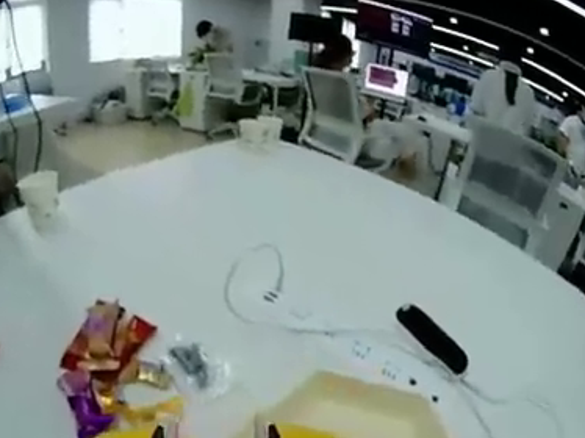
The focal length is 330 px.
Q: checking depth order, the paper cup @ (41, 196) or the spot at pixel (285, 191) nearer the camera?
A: The paper cup @ (41, 196)
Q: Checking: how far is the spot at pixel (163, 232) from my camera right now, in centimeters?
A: 48.2 centimeters
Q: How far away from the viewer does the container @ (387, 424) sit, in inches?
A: 10.3 inches
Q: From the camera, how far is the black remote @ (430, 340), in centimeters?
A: 36.1 centimeters
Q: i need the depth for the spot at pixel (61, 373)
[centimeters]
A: 23.7 centimeters
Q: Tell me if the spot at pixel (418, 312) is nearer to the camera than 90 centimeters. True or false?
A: True
